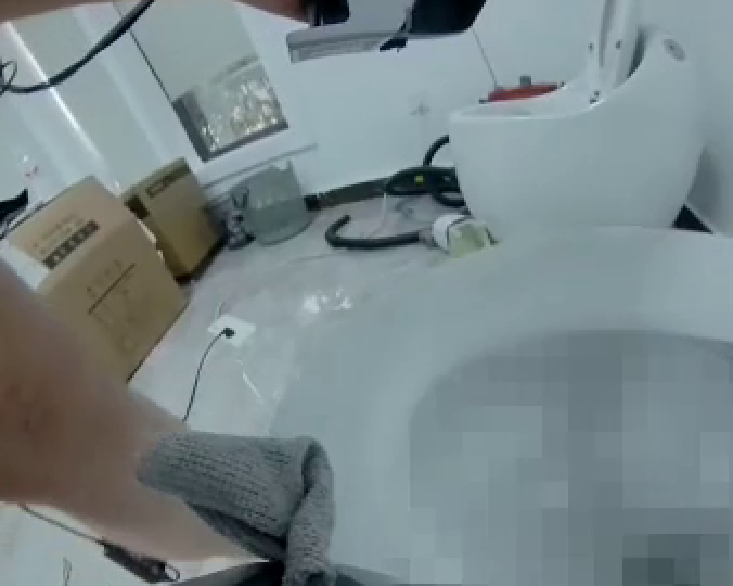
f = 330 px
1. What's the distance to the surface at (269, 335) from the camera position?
roughly 101.1cm
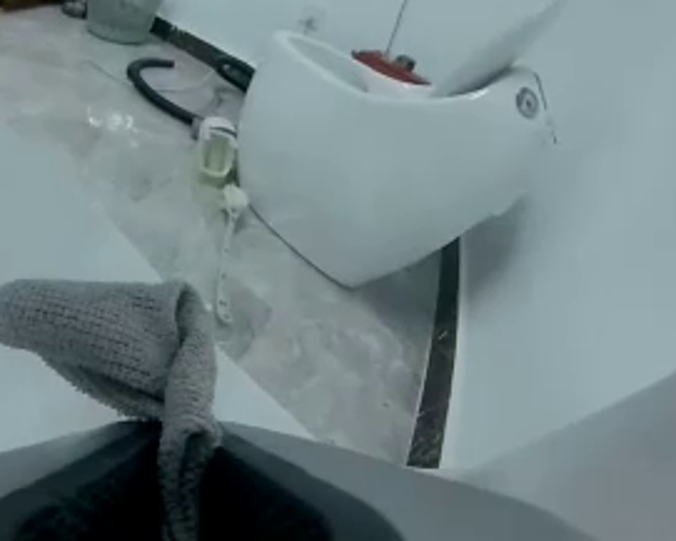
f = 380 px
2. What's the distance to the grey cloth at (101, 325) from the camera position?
roughly 8.8cm
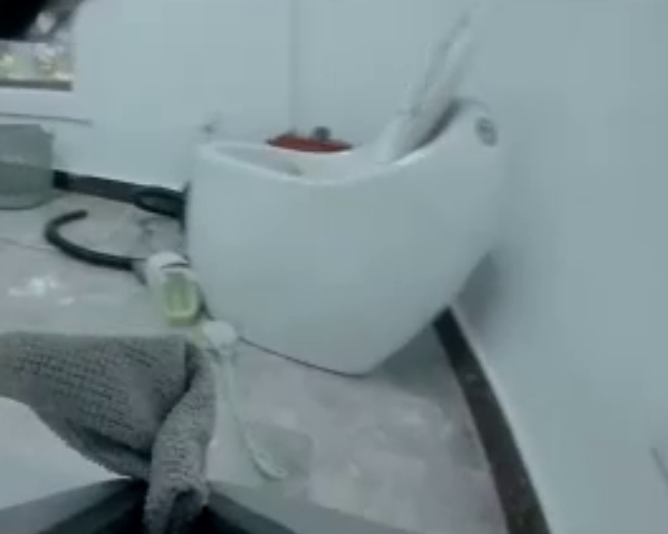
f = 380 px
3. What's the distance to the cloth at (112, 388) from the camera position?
roughly 8.7cm
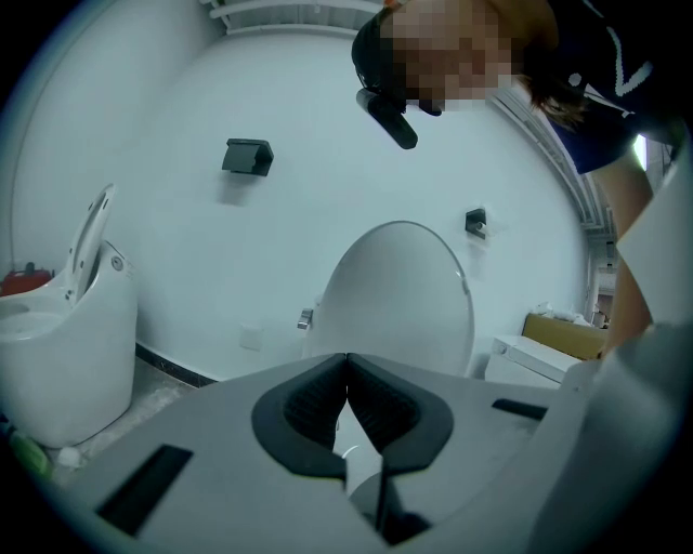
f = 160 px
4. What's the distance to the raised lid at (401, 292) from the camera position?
roughly 33.3cm
